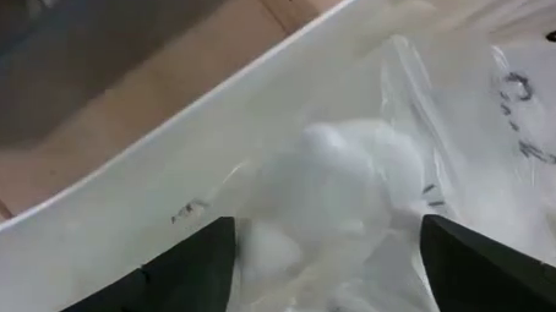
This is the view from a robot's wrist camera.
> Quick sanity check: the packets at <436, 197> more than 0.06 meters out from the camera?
Yep.
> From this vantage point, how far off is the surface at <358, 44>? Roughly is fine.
Approximately 0.13 meters.
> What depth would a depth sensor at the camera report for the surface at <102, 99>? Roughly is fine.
It's roughly 0.15 meters from the lens.
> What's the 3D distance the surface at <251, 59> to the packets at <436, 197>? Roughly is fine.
I'd say 0.08 meters.
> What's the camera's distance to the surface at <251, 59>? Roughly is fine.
That's 0.16 meters.
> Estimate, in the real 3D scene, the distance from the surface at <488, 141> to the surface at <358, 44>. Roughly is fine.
I get 0.05 meters.
